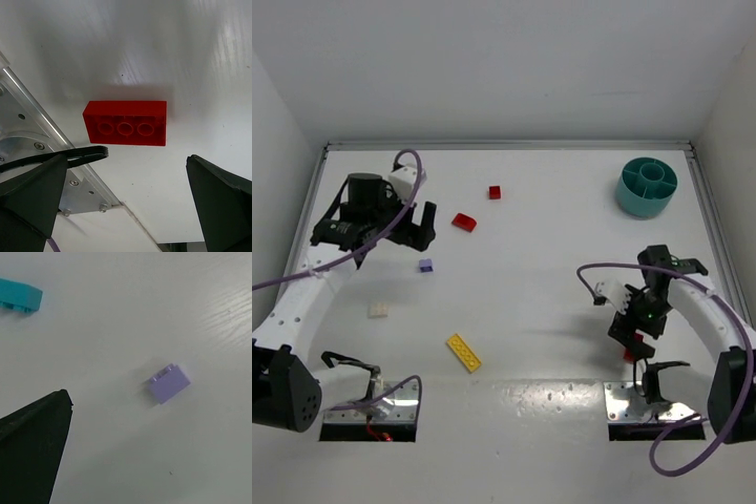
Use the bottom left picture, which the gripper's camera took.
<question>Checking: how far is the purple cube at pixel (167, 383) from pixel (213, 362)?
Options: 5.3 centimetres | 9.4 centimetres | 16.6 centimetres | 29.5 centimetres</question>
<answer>5.3 centimetres</answer>
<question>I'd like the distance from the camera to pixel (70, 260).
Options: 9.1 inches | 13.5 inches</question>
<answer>13.5 inches</answer>
